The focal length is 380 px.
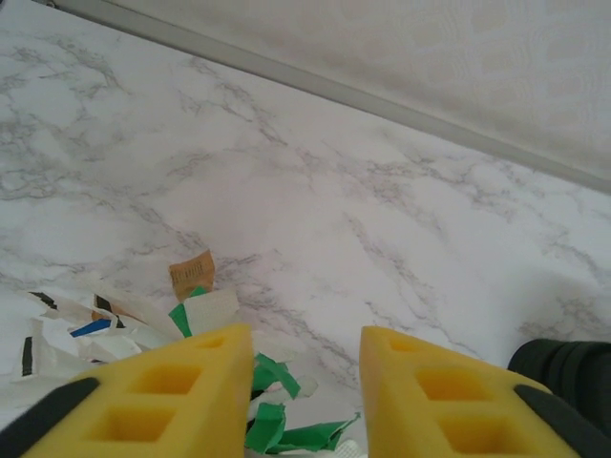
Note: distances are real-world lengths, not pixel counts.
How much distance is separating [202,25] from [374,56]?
0.568 feet

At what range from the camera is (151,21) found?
14.50 inches

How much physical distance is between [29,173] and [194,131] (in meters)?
0.143

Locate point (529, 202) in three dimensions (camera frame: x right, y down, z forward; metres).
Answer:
(0.235, -0.026, 0.387)

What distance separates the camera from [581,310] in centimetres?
37.1

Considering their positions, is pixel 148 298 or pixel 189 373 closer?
pixel 189 373

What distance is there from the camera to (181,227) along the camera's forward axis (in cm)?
32.6

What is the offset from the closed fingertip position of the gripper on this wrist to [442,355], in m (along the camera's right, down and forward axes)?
(0.027, -0.004, -0.021)

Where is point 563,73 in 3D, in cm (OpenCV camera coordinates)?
(21.1, -12.5, 30.1)

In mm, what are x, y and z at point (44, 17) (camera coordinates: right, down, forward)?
(-243, -196, 346)

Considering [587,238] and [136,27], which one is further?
[587,238]

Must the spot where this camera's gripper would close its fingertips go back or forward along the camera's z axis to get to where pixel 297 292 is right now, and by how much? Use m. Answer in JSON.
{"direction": "forward", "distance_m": 0.235}

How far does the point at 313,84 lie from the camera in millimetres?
382

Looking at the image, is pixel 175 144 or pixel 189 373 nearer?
pixel 189 373

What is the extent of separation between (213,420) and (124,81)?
364mm

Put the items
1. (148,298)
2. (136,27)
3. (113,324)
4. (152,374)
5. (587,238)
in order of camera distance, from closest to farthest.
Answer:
1. (152,374)
2. (113,324)
3. (148,298)
4. (136,27)
5. (587,238)

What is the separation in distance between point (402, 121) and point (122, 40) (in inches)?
11.24

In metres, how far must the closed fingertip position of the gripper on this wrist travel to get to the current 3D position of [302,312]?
0.236

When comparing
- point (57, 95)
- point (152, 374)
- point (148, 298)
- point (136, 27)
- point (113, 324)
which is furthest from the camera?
point (136, 27)

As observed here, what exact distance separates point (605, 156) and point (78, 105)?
1.716ft

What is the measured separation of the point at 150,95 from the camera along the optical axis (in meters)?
0.346

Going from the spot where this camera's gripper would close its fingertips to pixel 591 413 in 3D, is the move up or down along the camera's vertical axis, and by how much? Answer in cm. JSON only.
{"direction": "down", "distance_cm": 10.6}

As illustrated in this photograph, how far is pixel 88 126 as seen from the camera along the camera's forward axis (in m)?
0.331

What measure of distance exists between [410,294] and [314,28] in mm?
257

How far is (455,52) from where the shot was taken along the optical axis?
312 mm

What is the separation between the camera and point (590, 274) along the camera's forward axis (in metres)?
0.381

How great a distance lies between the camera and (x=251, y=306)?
0.321 metres
